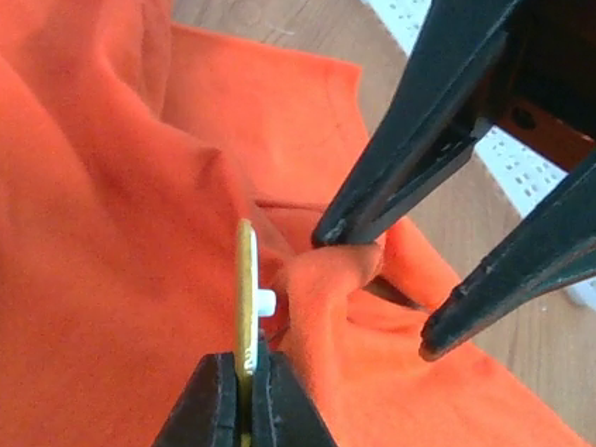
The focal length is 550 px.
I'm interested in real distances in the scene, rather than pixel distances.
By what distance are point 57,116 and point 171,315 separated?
0.236 ft

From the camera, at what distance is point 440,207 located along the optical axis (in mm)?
301

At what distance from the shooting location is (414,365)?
8.56 inches

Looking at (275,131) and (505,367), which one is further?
(505,367)

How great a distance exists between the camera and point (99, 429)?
132mm

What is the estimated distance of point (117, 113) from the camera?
0.540 ft

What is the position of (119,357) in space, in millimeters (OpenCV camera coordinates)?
(-47, 35, 143)

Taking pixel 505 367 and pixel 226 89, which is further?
pixel 505 367

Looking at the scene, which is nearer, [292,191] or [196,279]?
[196,279]

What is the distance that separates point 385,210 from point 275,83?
13.5cm

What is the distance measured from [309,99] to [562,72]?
135 mm

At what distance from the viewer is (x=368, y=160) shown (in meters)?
0.125

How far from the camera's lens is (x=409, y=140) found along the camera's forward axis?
0.401 feet

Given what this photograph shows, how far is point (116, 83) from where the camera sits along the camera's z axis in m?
0.167

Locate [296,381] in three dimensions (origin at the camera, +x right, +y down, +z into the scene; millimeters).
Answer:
(0, 23, 83)

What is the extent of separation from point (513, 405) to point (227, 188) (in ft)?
0.532

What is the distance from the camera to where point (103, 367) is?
0.457ft

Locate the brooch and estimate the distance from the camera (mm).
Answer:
(245, 298), 88 mm
